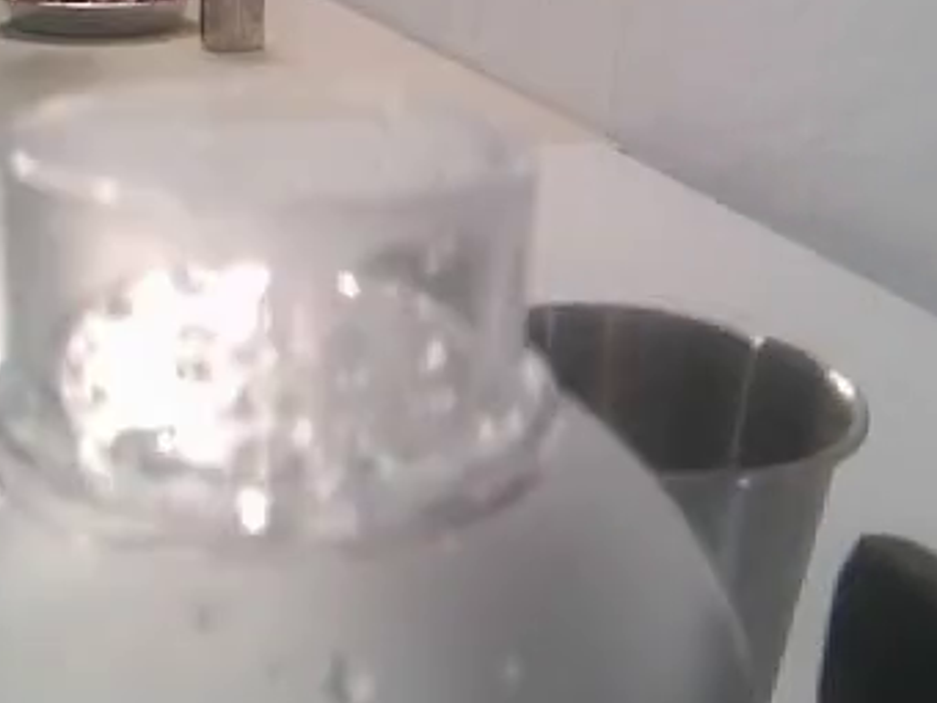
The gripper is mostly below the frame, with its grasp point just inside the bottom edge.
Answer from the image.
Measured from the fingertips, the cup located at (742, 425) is 21.4 cm away.
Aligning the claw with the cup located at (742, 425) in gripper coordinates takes 10.4 cm to the right and 6.0 cm down.
